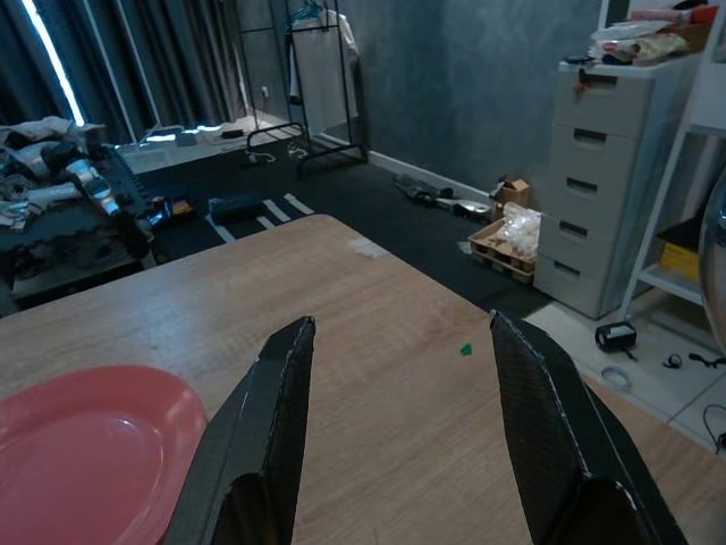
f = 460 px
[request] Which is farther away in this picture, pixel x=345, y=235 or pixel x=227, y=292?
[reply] Pixel x=345, y=235
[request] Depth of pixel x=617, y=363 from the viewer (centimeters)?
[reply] 130.4 centimeters
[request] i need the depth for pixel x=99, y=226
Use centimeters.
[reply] 136.4 centimeters
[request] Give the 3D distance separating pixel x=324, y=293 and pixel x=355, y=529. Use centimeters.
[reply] 25.0 centimeters
